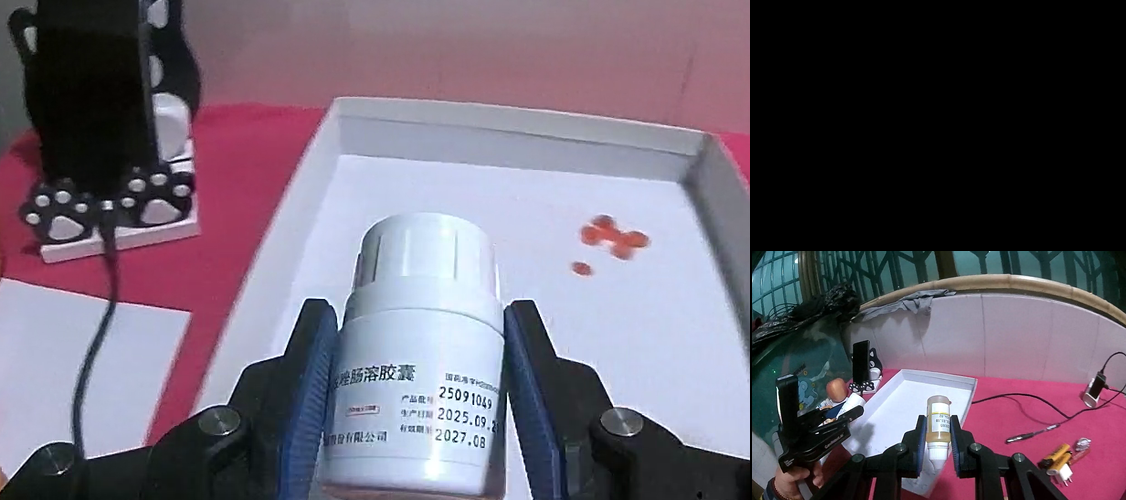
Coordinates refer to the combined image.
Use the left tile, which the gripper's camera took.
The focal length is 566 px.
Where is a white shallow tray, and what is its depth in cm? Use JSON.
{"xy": [734, 225], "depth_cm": 29.4}
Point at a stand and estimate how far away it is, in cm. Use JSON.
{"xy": [176, 61], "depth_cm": 33.7}
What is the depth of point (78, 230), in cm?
27.6
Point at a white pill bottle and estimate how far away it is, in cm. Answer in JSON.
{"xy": [419, 372], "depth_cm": 9.5}
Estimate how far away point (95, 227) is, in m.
0.284
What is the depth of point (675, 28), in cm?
37.7
